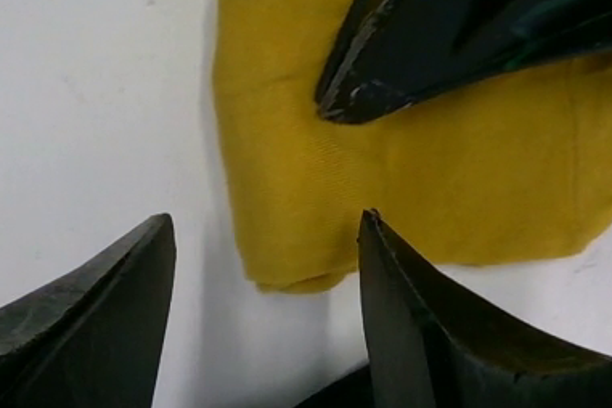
### The partly mustard-yellow sock near (514, 167): nearer than 40 millimetres to the end effector's fingertips? Reply YES or NO.
NO

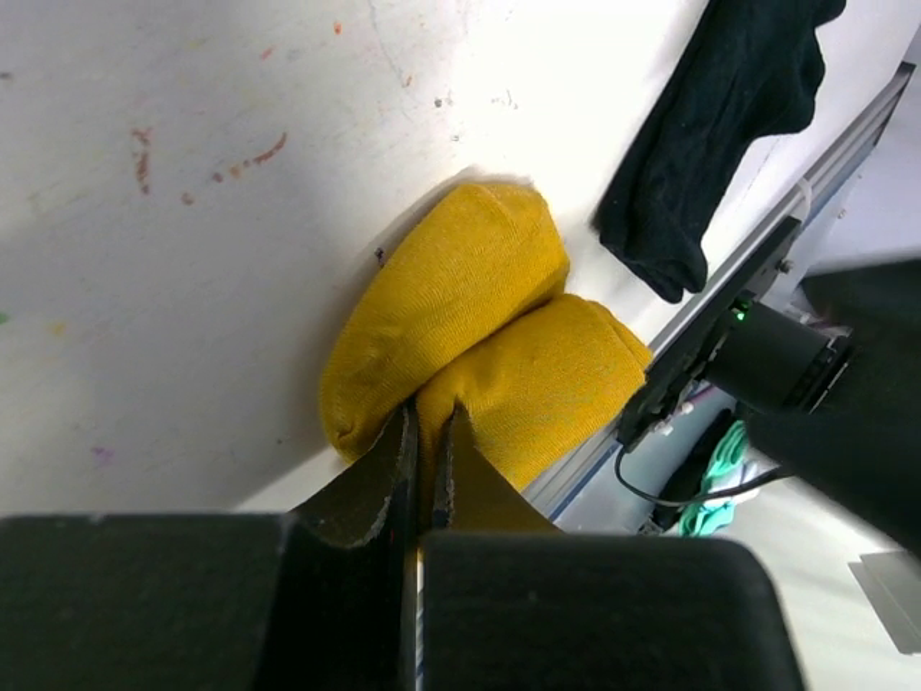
### The black sock near (743, 85): nearer than 60 millimetres to the end effector's fingertips? Reply YES or NO.
NO

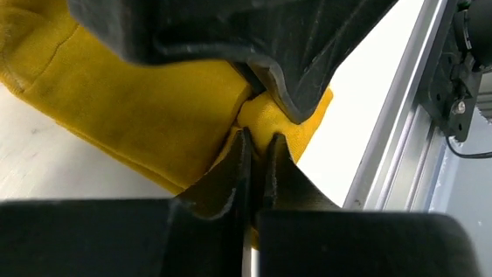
### The yellow cloth near (166, 119): nearer than 90 millimetres to the end effector's fingertips? Reply YES or NO.
YES

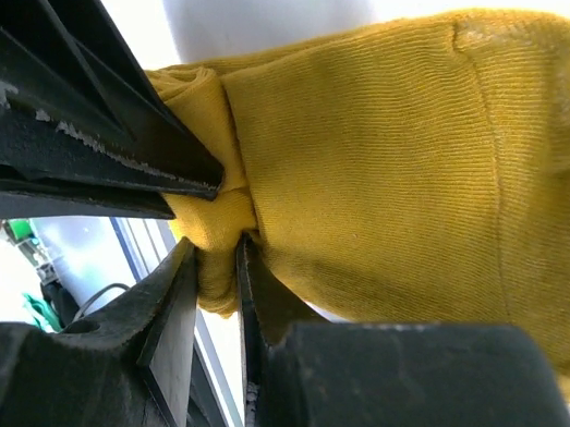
### The partly mustard-yellow sock near (395, 154): nearer than 60 millimetres to the end effector's fingertips? Reply YES or NO.
NO

